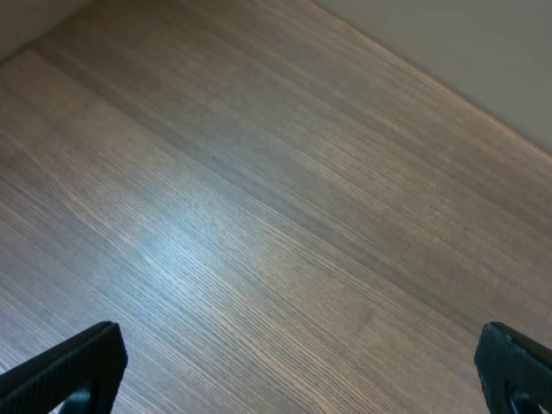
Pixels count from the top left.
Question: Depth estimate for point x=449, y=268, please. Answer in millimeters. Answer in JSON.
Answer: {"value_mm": 359}

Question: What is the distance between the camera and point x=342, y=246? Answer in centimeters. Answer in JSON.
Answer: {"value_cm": 36.4}

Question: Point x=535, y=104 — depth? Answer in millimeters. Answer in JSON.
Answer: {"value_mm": 389}

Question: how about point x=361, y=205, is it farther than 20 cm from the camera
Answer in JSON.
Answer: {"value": true}

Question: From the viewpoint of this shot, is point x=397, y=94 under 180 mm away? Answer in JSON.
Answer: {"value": false}

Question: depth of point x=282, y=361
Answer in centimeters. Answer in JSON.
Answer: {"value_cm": 32.2}

